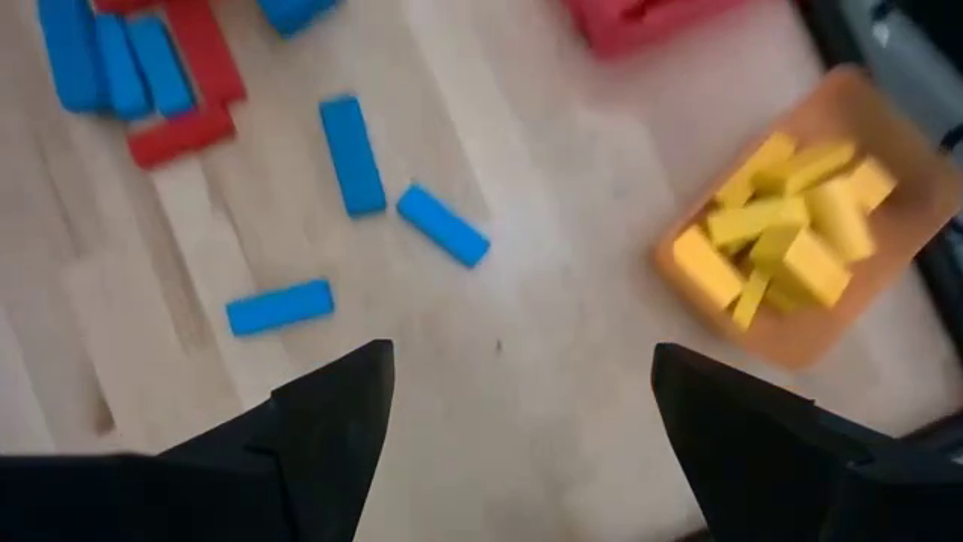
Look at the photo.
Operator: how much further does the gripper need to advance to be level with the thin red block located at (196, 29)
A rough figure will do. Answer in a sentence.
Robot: The forward distance from the fingertips along the approach axis to the thin red block located at (196, 29) is 0.33 m.
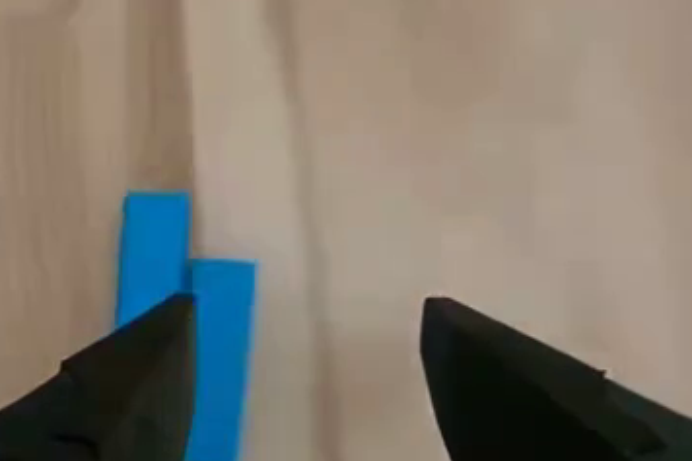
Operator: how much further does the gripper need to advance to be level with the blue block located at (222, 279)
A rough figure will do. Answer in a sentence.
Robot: The forward distance from the fingertips along the approach axis to the blue block located at (222, 279) is 0.12 m.
